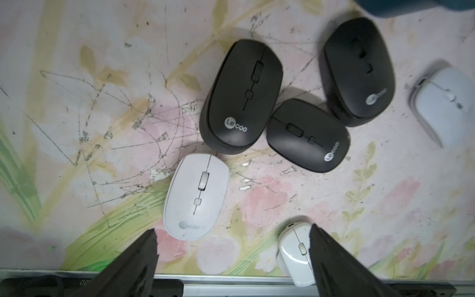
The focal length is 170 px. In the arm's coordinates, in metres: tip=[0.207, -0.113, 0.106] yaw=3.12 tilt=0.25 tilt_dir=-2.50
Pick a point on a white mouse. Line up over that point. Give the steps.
White mouse: at (197, 197)
Where the gripper would land: (219, 172)
Offset right in the picture ~ -0.023 m
Offset up in the picture ~ -0.018 m
Picture right, in the arm's axes = (cos(yaw), sin(yaw)) = (cos(3.12), sin(3.12)) = (-1.000, 0.022)
Picture up, in the arm's axes = (-sin(yaw), cos(yaw)) = (-0.022, -1.000)
Move = offset right * picture right + offset up * picture up = -0.023 * (-1.000, 0.022) + (-0.018) * (-0.022, -1.000) = (0.023, 0.017) m
New position = tip + move = (0.207, -0.113) + (0.023, 0.017) = (0.230, -0.096) m
Distance to move = sqrt(0.023**2 + 0.017**2) = 0.029 m
Lined up before the move (within 0.02 m)? 0.029 >= 0.02, so no
